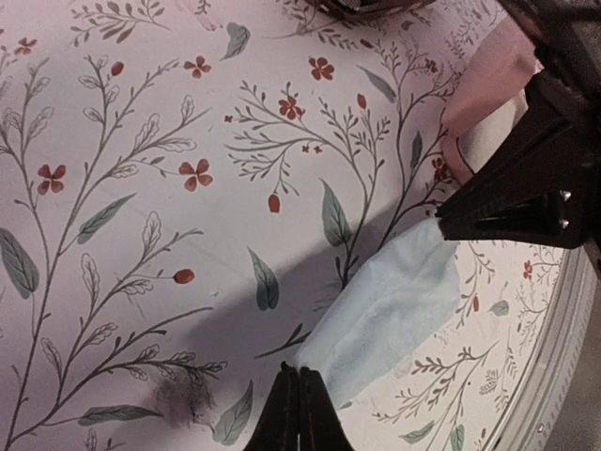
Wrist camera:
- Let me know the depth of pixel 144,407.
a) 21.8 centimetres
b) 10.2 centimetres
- b) 10.2 centimetres
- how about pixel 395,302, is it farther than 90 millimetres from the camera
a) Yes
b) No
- a) Yes
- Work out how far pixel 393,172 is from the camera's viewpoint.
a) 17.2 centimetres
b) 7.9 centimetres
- a) 17.2 centimetres
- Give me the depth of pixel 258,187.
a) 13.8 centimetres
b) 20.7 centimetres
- a) 13.8 centimetres
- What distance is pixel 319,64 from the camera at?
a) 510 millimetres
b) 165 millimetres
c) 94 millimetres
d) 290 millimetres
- b) 165 millimetres
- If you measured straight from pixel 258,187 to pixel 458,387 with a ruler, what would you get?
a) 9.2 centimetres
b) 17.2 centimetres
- b) 17.2 centimetres
